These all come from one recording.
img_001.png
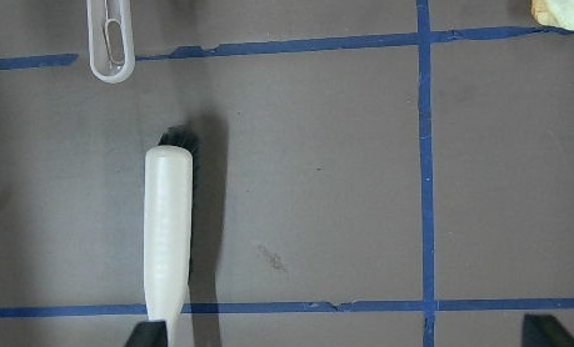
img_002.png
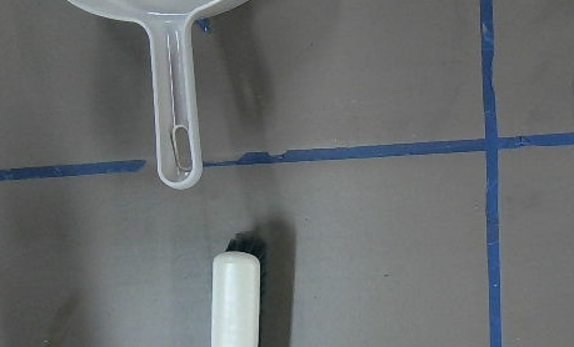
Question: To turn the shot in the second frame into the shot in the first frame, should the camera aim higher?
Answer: no

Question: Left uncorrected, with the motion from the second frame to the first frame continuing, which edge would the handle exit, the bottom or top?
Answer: top

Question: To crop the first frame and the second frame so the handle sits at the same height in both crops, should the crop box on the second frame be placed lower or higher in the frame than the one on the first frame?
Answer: lower

